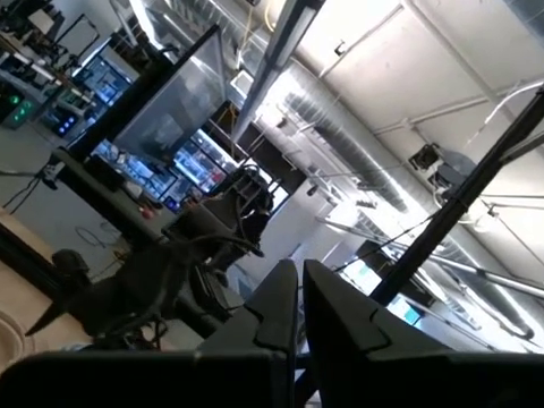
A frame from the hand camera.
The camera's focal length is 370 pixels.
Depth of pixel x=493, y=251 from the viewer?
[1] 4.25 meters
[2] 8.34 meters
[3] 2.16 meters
[1] 4.25 meters
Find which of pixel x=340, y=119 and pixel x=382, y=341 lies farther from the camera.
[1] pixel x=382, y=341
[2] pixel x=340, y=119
[2] pixel x=340, y=119
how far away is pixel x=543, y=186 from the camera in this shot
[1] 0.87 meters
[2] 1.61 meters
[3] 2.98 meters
[3] 2.98 meters
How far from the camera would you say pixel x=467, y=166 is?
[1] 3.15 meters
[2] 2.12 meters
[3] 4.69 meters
[1] 3.15 meters
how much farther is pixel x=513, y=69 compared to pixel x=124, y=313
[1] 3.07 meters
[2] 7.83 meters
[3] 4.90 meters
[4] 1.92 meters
[4] 1.92 meters
